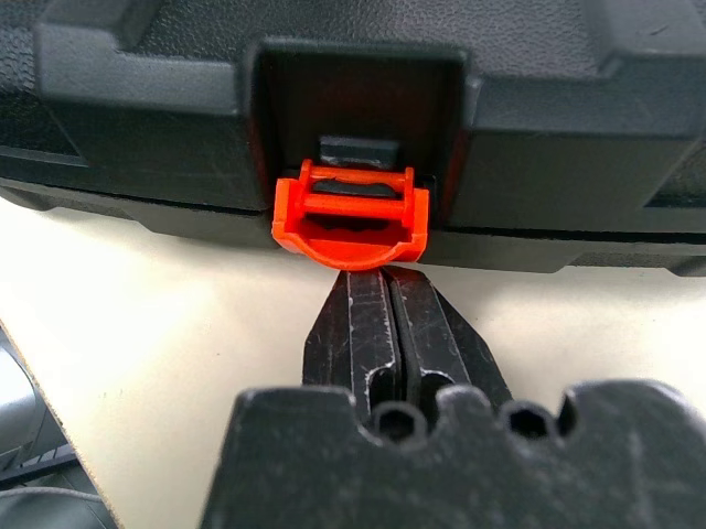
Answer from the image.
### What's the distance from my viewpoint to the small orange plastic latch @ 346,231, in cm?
7.9

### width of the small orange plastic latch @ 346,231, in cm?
2.7

